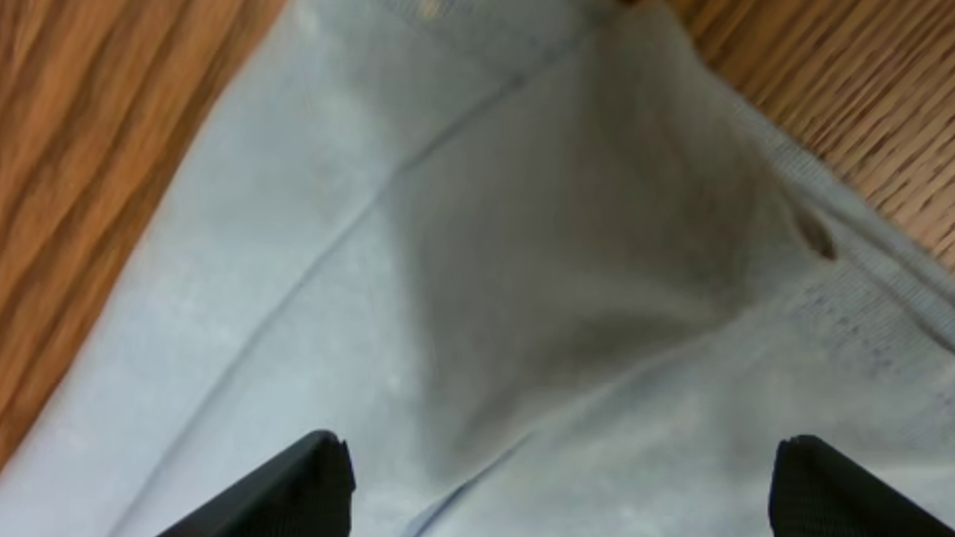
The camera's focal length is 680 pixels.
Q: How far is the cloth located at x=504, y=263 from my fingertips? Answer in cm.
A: About 4.6 centimeters straight-line.
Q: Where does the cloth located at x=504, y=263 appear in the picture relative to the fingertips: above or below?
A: The cloth located at x=504, y=263 appears above the fingertips in the picture.
